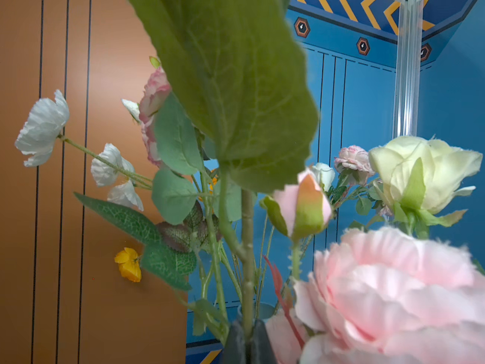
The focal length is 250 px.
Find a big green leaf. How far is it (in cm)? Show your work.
Location: (173, 191)
Edges: (153, 186), (191, 209)
Size in pixels = √((191 - 153)² + (209 - 186)²) = 44 px
Physical size ≈ 2.6 cm
Depth = focal length · physical size / size in pixels = 250 · 2.6 / 44 = 14.8 cm
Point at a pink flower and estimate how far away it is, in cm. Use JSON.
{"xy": [353, 158], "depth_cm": 47.1}
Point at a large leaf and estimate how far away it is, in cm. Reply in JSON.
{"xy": [178, 148], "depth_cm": 15.2}
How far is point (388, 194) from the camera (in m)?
0.203
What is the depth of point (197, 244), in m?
0.177
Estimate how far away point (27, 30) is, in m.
0.444
